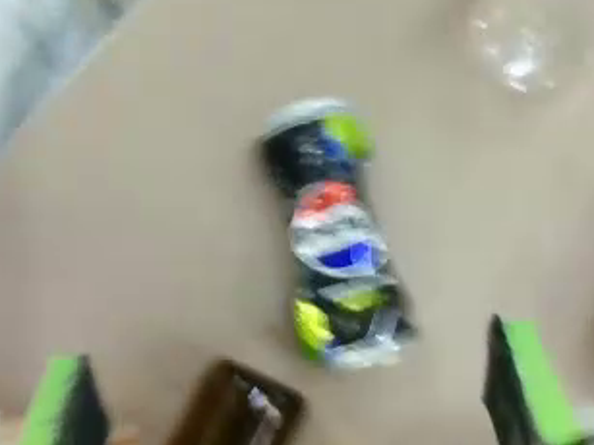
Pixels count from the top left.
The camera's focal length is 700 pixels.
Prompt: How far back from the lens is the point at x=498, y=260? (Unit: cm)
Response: It's about 38.3 cm away.

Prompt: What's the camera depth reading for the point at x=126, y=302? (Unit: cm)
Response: Roughly 37.8 cm.

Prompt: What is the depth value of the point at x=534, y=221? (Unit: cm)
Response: Maybe 38.6 cm.

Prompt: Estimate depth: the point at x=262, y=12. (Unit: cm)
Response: It's about 40.3 cm away.

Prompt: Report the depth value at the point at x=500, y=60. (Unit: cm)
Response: 39.9 cm.

